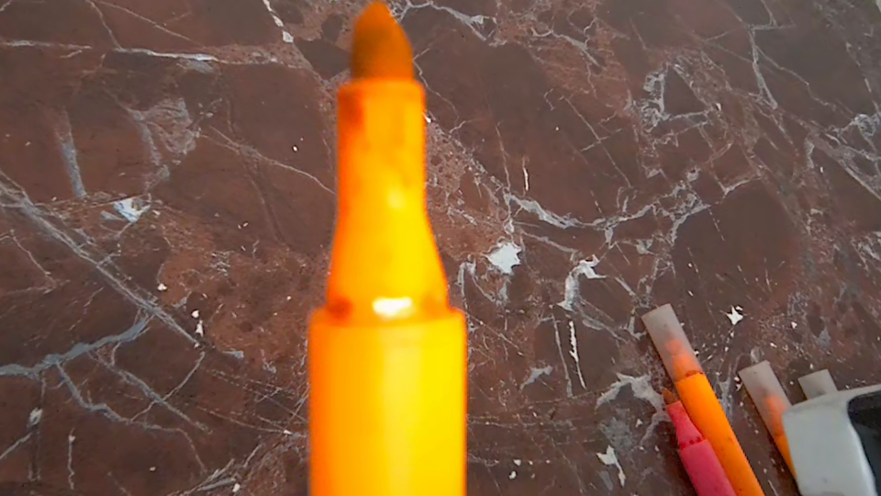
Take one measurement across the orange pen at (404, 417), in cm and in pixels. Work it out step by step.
True size ≈ 1.4 cm
Edge pixels: (309, 417), (464, 417)
Size in the image = 464 - 309 = 155 px
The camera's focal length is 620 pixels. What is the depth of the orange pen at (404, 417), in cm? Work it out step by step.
Depth = focal length * true size / size in the image = 620 * 1.4 / 155 = 5.6 cm
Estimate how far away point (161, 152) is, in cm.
25.6
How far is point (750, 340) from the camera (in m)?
0.361
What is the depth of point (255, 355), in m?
0.239
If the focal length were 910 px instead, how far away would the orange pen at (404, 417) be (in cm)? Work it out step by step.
Depth = focal length * true size / size in the image = 910 * 1.4 / 155 = 8.2 cm
